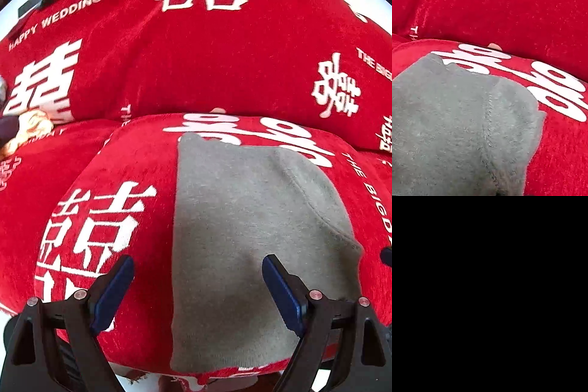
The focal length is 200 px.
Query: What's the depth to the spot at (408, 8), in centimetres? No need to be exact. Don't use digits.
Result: fifty-two centimetres
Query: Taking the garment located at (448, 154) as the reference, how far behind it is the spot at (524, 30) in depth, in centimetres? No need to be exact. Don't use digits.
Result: twenty-nine centimetres
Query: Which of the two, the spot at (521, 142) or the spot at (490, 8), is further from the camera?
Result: the spot at (490, 8)
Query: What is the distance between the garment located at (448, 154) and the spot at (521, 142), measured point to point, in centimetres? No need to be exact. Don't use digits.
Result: seven centimetres
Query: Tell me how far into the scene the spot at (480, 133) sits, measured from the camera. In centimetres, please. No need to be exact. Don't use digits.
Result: nineteen centimetres
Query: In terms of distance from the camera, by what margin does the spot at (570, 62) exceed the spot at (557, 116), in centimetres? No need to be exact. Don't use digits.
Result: fifteen centimetres
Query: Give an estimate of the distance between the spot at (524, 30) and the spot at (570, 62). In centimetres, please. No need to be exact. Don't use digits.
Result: fourteen centimetres
